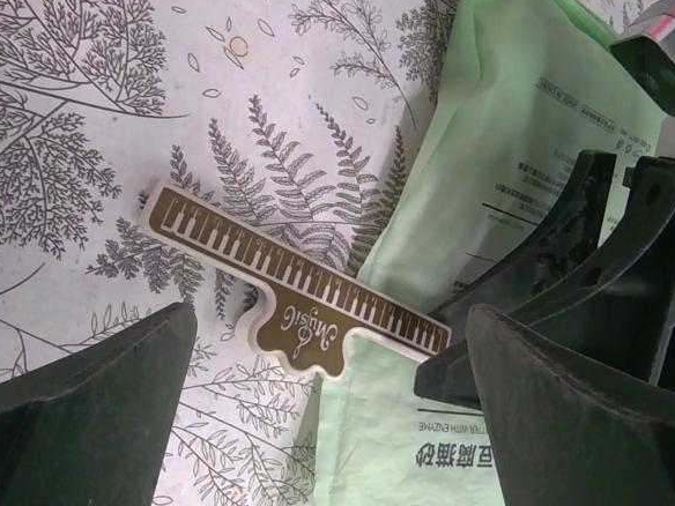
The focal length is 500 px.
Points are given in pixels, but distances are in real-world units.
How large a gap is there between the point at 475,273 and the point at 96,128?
0.577 feet

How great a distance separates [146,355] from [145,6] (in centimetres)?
12.5

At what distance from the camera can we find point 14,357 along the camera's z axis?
0.533 ft

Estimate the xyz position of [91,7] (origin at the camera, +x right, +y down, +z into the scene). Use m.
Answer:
(-0.081, -0.081, 0.163)

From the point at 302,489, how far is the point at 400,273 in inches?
4.28

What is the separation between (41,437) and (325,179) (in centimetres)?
15.9

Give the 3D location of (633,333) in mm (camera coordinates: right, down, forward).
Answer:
(104, 28, 172)

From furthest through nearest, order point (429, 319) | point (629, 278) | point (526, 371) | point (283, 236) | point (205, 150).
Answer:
point (429, 319)
point (283, 236)
point (205, 150)
point (629, 278)
point (526, 371)

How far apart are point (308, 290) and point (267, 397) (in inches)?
2.07

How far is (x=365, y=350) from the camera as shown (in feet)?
0.744

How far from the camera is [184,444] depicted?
0.196 m

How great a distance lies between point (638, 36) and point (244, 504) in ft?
0.773

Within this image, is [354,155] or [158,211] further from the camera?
[354,155]

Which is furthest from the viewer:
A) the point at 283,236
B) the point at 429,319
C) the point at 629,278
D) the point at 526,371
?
the point at 429,319

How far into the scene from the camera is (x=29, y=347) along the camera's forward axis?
0.538ft

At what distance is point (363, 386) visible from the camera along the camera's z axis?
0.732ft

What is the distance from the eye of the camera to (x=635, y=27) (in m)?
0.175

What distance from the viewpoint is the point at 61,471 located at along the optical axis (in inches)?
3.11

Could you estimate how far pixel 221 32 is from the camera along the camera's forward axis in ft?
0.608

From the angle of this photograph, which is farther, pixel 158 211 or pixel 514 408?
pixel 158 211

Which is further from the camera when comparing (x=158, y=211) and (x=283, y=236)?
(x=283, y=236)

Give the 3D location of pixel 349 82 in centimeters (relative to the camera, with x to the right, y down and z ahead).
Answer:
(0.5, -7.4, 21.6)

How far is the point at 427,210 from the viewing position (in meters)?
0.218
